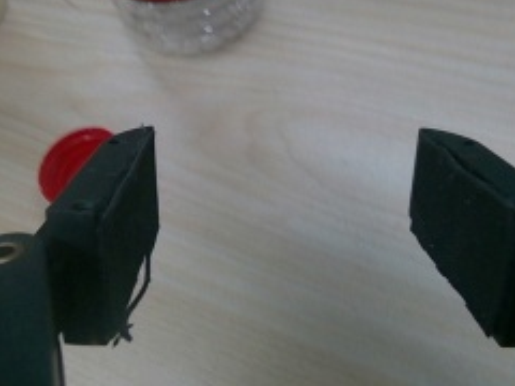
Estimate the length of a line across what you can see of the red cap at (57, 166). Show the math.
Actual span ≈ 2.9 cm
Endpoints: (38, 189), (93, 126)
Apparent span = √((93 − 38)² + (189 − 126)²) = 84 px
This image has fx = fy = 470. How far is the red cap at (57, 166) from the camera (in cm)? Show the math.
Depth = focal length × actual span ÷ apparent span = 470 × 2.9 ÷ 84 = 16.2 cm
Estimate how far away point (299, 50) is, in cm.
19.5
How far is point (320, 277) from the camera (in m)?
0.148
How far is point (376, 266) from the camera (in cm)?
14.7
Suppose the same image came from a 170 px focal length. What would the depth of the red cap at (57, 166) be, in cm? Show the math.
Depth = focal length × actual span ÷ apparent span = 170 × 2.9 ÷ 84 = 5.9 cm
